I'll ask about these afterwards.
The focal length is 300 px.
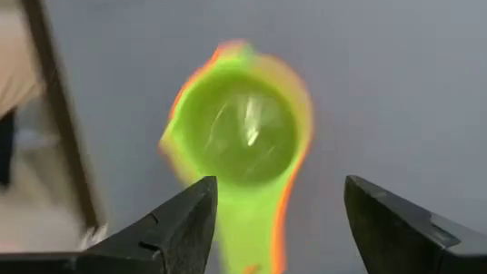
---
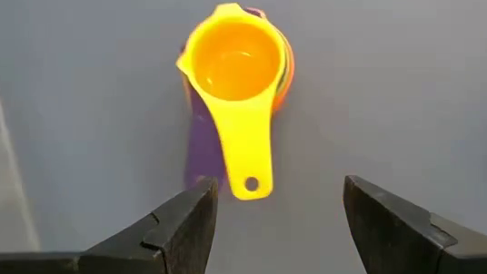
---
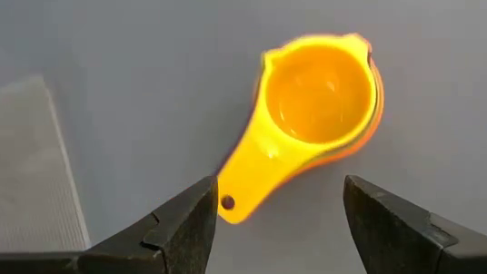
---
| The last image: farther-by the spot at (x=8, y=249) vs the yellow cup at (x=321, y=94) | 6.6 cm |
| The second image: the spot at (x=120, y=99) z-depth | 28.7 cm |
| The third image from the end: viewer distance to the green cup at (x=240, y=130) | 18.8 cm |
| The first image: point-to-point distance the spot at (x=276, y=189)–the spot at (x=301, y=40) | 11.8 cm |
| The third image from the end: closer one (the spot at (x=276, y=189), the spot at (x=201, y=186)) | the spot at (x=201, y=186) |
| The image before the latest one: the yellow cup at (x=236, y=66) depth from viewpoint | 23.6 cm |
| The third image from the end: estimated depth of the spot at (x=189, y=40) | 23.8 cm |
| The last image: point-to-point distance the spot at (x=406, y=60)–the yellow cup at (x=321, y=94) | 9.3 cm |
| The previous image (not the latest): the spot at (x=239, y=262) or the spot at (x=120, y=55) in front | the spot at (x=239, y=262) |
